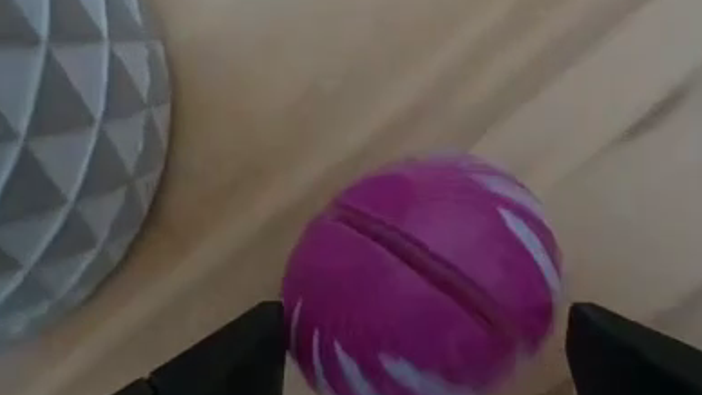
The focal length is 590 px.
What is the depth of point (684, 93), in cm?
13.6
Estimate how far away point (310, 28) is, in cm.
15.4
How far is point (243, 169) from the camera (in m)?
0.153
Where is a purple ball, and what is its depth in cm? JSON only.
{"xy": [420, 283], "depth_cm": 9.7}
